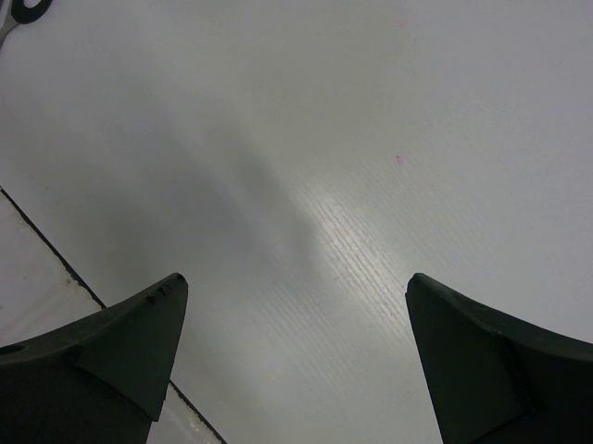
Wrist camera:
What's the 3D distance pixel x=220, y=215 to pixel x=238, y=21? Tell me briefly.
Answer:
Straight line: 154 mm.
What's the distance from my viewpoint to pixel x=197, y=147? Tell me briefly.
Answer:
Close to 288 mm.
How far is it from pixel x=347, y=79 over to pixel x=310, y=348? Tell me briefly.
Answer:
I get 224 mm.
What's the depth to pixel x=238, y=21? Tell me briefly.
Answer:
Around 285 mm.
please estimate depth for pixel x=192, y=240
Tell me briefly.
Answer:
It's roughly 292 mm from the lens.
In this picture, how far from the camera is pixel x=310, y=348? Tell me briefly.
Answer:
Somewhere near 303 mm.
